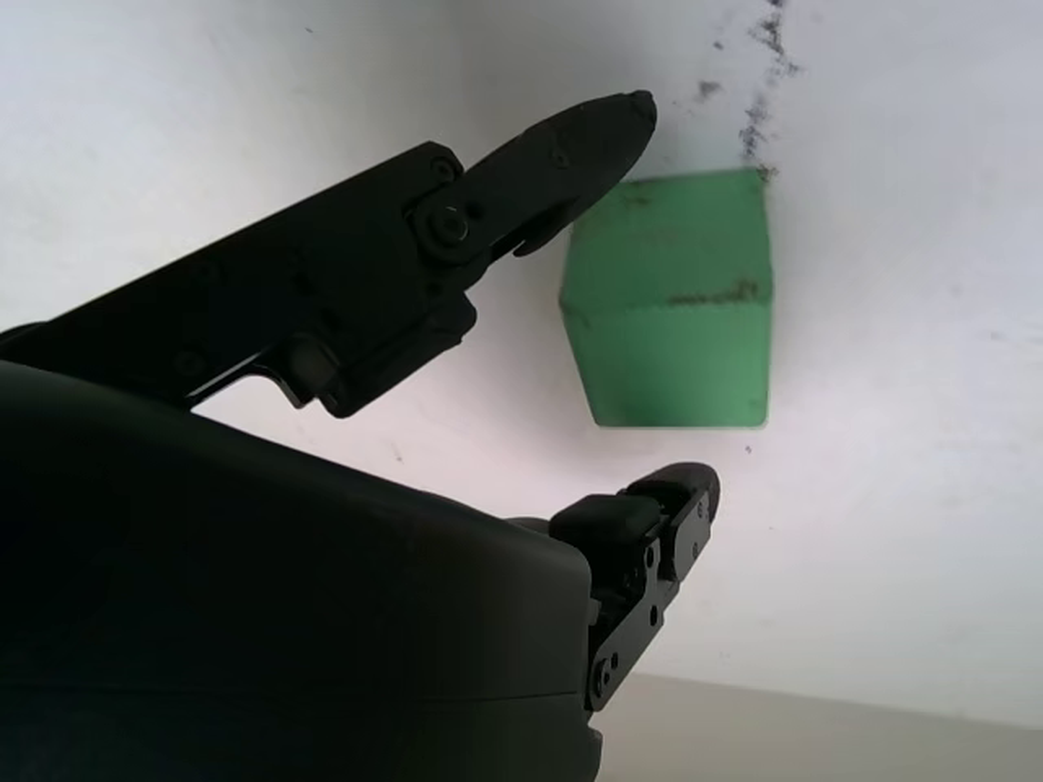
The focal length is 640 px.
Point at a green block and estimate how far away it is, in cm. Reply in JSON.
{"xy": [668, 269], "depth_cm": 15.2}
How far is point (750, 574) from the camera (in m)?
0.389
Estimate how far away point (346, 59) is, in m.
0.160
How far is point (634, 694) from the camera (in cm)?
64.4
